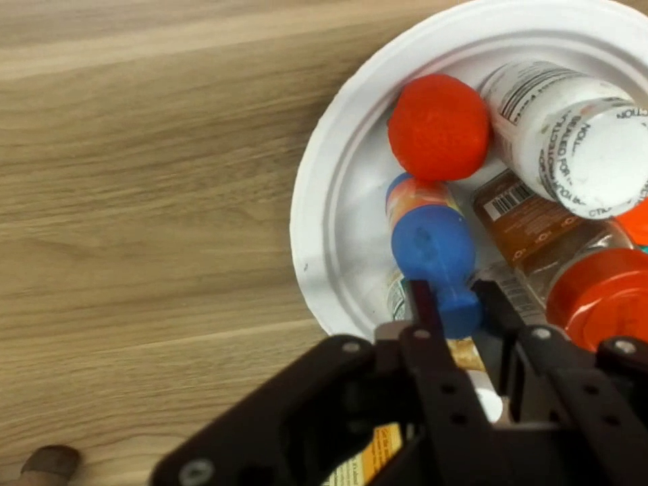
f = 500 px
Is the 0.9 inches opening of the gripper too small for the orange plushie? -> yes
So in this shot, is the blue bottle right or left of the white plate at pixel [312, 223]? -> right
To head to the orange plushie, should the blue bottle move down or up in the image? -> up
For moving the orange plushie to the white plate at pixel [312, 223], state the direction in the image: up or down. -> down
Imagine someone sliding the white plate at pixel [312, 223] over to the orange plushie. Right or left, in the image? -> right
